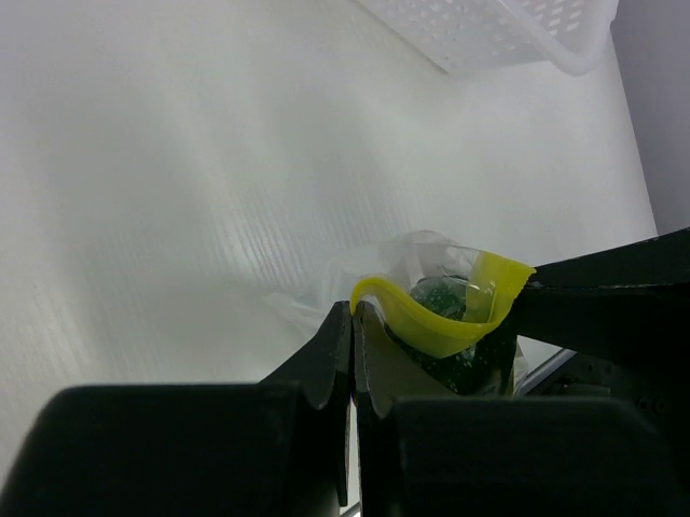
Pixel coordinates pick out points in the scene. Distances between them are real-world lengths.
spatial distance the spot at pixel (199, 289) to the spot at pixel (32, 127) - 4.4 in
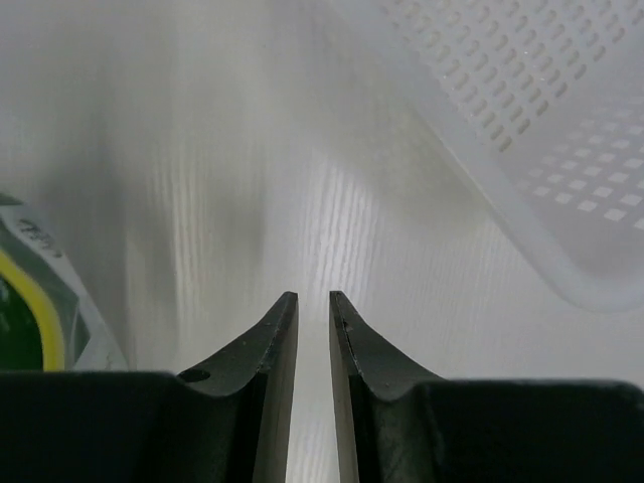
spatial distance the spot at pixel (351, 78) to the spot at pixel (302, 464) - 9.7 in
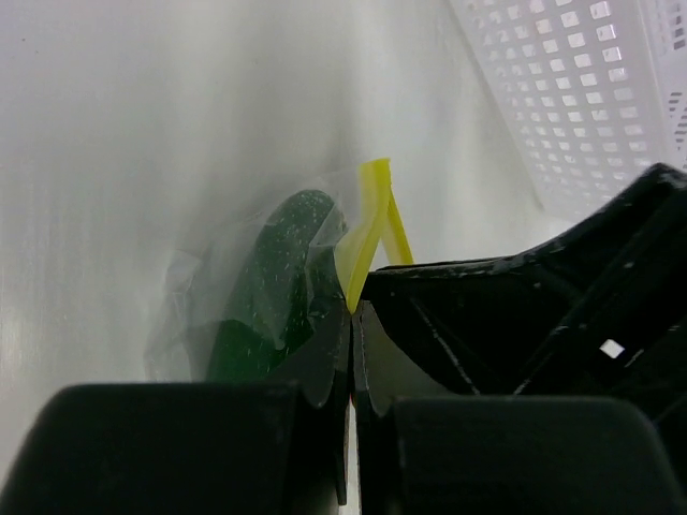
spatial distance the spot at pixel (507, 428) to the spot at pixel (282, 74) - 7.3 in
